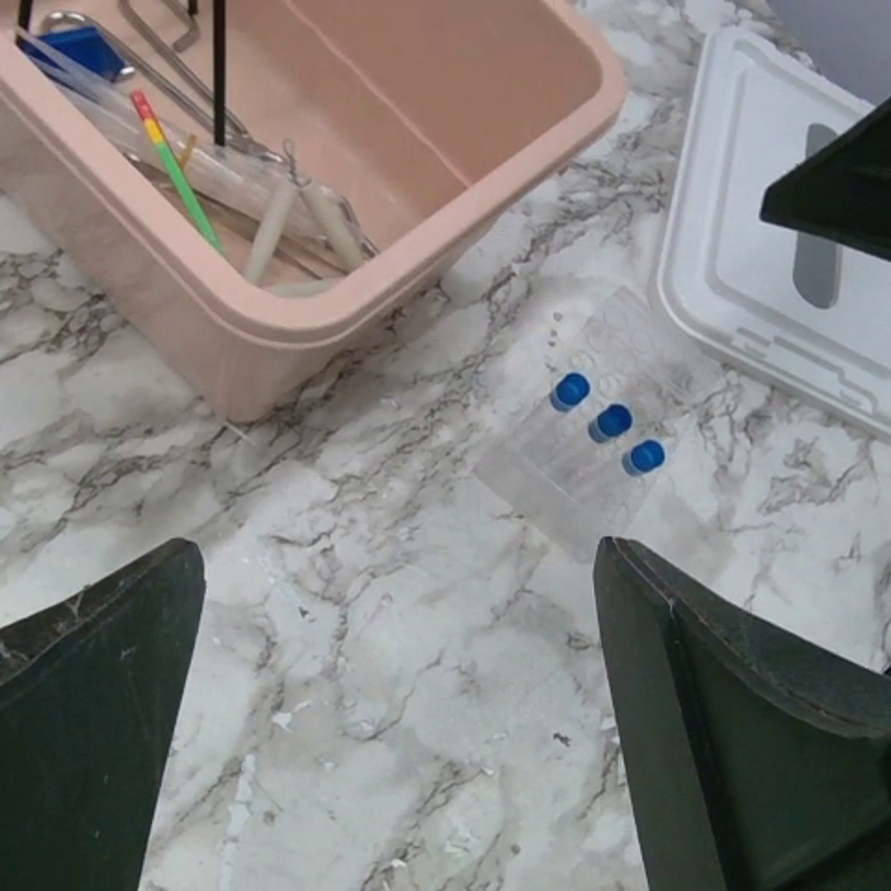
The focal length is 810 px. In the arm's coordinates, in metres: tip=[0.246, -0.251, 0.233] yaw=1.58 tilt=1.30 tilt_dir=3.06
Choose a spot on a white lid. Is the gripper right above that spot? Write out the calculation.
White lid: at (743, 273)
Spot straight below the gripper: (255, 699)
Gap right in the picture ≈ 0.278 m
Gap up in the picture ≈ 0.267 m
Picture right, in the arm's axes = (cos(yaw), sin(yaw)) = (cos(1.58), sin(1.58)) = (-0.009, 1.000)
Picture up, in the arm's axes = (-sin(yaw), cos(yaw)) = (-1.000, -0.009)
Move = gap right × picture right + gap up × picture up = 0.278 × (-0.009, 1.000) + 0.267 × (-1.000, -0.009) = (-0.270, 0.276) m
Target = tip + move = (0.246, -0.251) + (-0.270, 0.276) = (-0.024, 0.025) m
Distance to move = √((-0.270)² + 0.276²) = 0.386 m
Lined up (within 0.02 m)? 0.386 ≥ 0.02, so no
